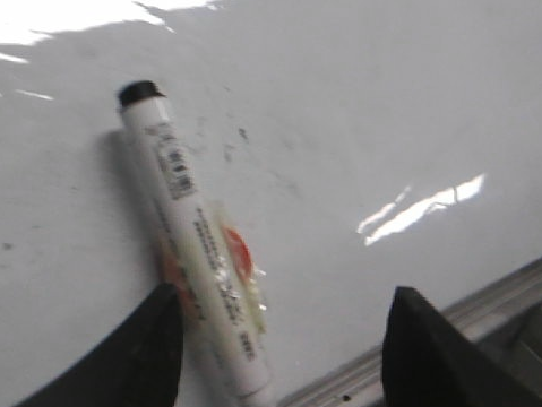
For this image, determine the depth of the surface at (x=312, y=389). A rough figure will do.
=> About 0.21 m
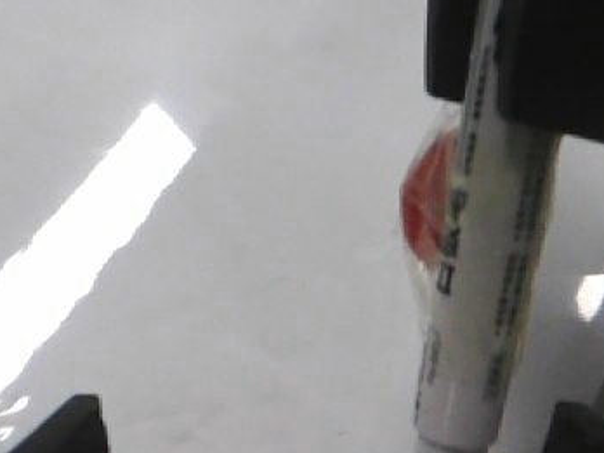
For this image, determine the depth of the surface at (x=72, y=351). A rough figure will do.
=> About 0.24 m
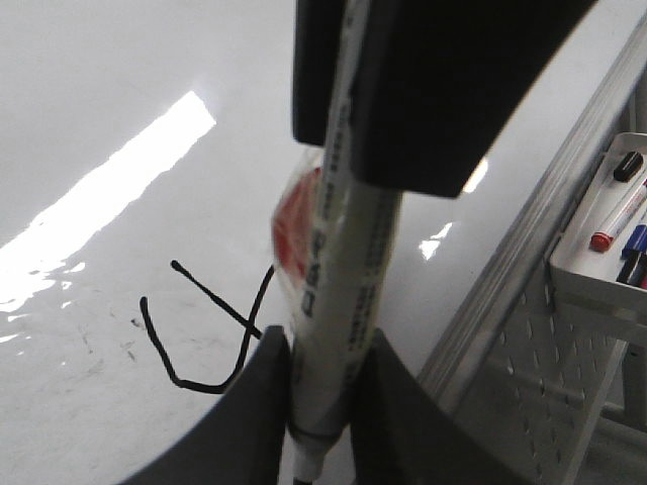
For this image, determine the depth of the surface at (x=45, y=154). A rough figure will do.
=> About 0.21 m
